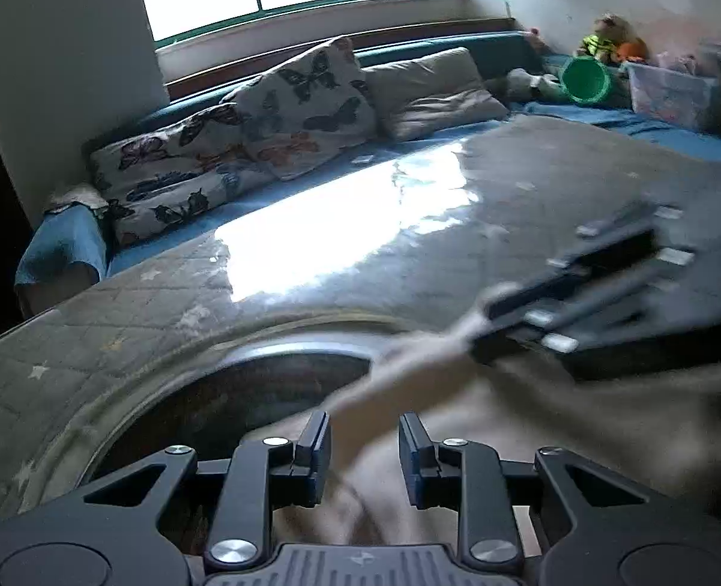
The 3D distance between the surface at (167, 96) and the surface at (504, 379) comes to 193 cm.
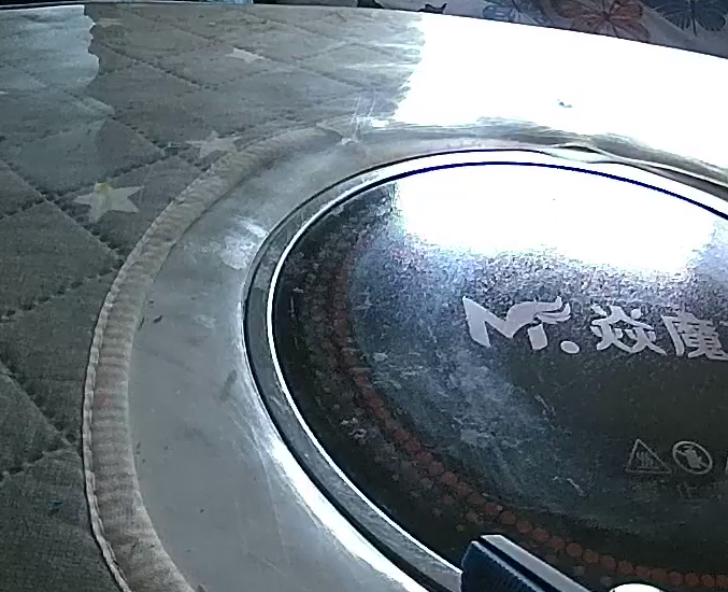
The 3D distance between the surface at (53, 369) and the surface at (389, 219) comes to 13 cm.
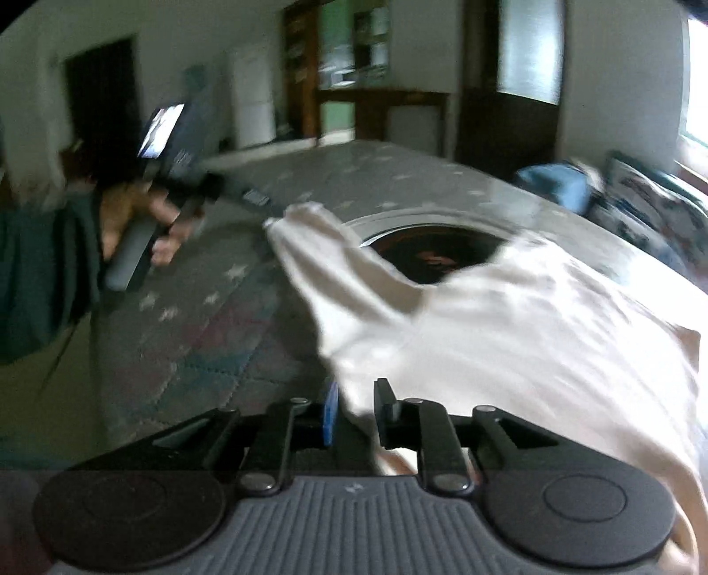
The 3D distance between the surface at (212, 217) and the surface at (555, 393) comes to 46 cm.
